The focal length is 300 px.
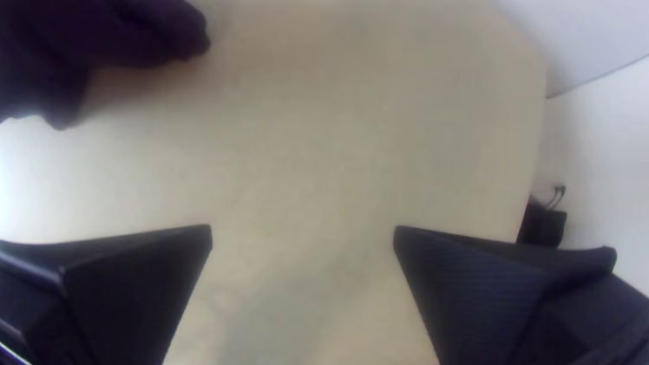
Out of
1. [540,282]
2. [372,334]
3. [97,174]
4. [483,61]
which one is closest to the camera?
[540,282]

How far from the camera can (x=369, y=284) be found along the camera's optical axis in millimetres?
294

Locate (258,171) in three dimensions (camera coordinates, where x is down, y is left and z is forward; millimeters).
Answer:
(-10, 62, 275)

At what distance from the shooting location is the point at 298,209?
0.282 m

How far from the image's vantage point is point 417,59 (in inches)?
12.81

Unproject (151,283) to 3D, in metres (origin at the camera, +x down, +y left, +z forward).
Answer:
(0.027, 0.044, 0.065)

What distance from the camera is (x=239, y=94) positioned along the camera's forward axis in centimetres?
27.5

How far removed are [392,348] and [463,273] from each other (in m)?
0.285

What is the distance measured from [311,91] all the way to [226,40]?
0.106 m

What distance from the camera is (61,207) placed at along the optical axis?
0.725 feet

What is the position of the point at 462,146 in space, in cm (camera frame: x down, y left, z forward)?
(-4.1, -16.8, 33.2)

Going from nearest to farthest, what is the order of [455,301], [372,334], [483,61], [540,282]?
[540,282], [455,301], [372,334], [483,61]

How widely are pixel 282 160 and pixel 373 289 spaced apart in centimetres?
16.1

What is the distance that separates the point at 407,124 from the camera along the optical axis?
1.033 ft

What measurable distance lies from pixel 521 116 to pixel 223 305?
0.457 meters

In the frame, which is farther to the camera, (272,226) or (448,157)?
(448,157)

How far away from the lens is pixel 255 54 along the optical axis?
28.0cm

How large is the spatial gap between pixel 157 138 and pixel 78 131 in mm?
99

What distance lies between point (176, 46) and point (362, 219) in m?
0.253

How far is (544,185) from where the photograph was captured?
108.3cm

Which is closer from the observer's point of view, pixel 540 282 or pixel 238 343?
pixel 540 282

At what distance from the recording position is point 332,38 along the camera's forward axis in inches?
11.87
